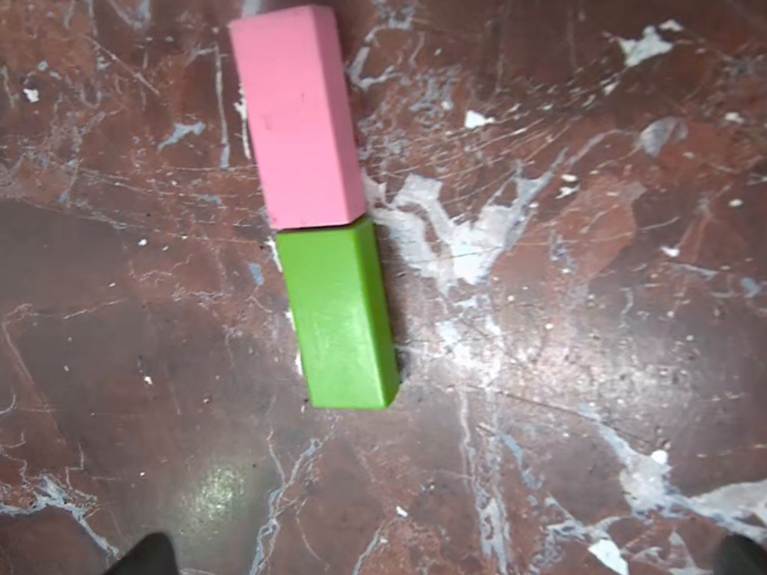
**Question:** Along its longest axis, how long is the green block at <330, 258>? Tell me briefly.
**Answer:** Roughly 0.060 meters.

**Question:** Give your best guess for how wide the green block at <330, 258> is. Tell me briefly.
**Answer:** It measures about 0.032 meters.

**Question:** Can you tell how far the green block at <330, 258> is from the camera? Tell me briefly.
**Answer:** Depth: 0.179 meters.

**Question:** Compared to 0.02 meters, is the pink block at <286, 43> wider? True or false?
**Answer:** True

**Question:** Work out how far the pink block at <286, 43> is from the camera's viewpoint. Tell me briefly.
**Answer:** 0.163 meters from the camera.

